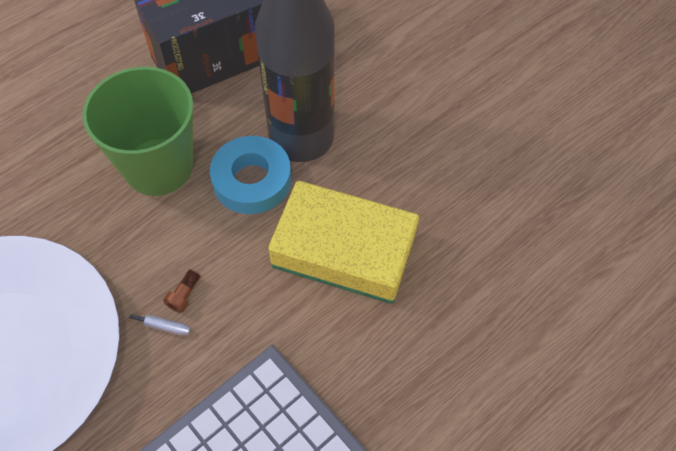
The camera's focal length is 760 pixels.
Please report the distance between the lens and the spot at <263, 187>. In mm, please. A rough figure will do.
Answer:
642
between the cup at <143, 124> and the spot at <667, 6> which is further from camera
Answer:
spot at <667, 6>
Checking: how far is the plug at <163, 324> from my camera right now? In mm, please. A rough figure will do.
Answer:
591
